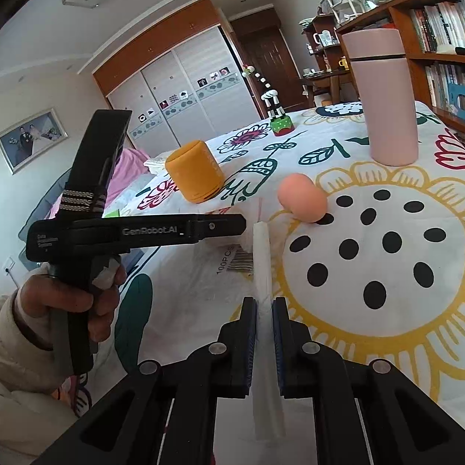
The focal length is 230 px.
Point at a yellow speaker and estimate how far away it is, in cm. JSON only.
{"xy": [194, 176], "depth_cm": 30.1}
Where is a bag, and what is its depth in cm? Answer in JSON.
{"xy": [235, 259], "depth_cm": 21.4}
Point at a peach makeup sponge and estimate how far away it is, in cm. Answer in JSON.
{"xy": [302, 198], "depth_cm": 19.7}
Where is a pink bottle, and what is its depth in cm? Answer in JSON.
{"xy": [383, 98], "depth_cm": 17.4}
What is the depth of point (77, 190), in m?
0.10
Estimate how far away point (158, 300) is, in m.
0.22
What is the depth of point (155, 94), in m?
2.81
